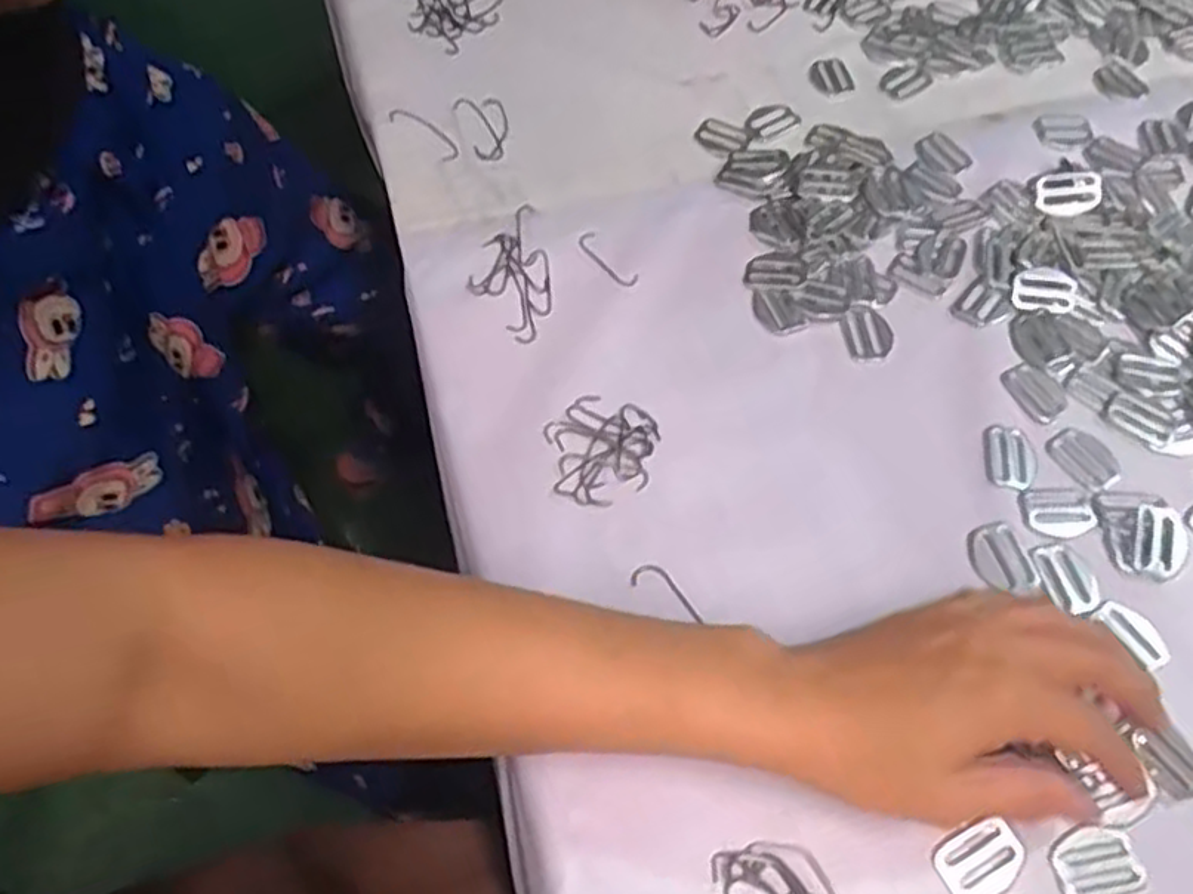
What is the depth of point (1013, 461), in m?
0.43
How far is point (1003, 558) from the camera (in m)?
0.41
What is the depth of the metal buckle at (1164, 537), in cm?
41.2
